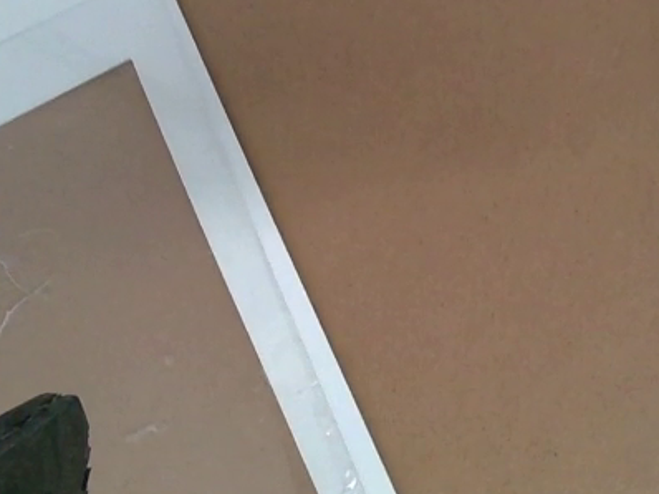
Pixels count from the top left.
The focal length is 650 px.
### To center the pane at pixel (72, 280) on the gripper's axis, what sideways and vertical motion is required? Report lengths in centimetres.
Left by 11.7 cm and down by 6.0 cm.

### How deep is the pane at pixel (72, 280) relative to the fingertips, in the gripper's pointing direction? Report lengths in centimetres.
About 13.4 cm.

